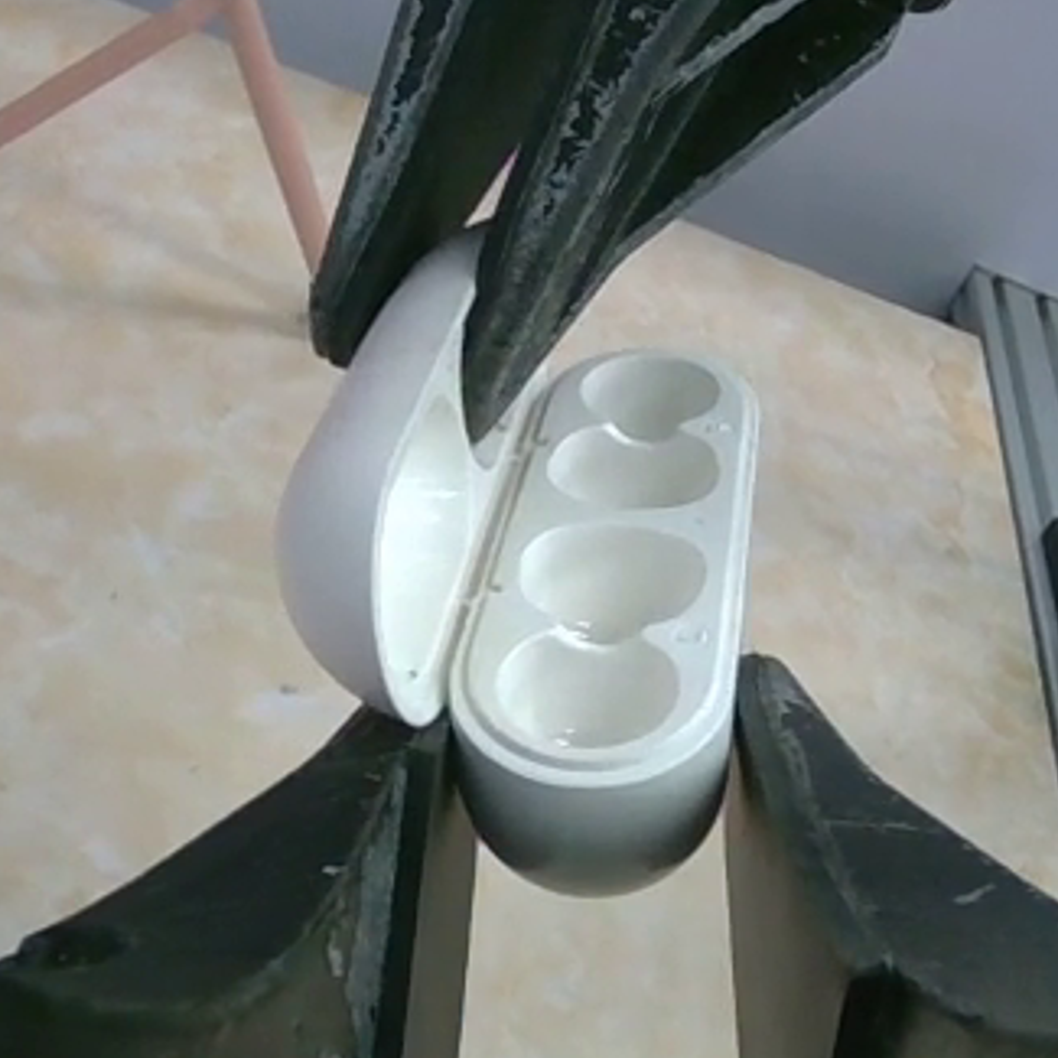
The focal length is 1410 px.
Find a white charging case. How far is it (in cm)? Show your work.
Location: (515, 571)
Endpoints: (302, 451), (733, 680)
Span in the image = √((733 - 302)² + (680 - 451)²) = 488 px
Physical span ≈ 4.2 cm
Distance = focal length × physical span / span in the image = 1410 × 4.2 / 488 = 12.1 cm
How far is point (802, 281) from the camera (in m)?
0.761
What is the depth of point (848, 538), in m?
0.623
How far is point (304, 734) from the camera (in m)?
0.453
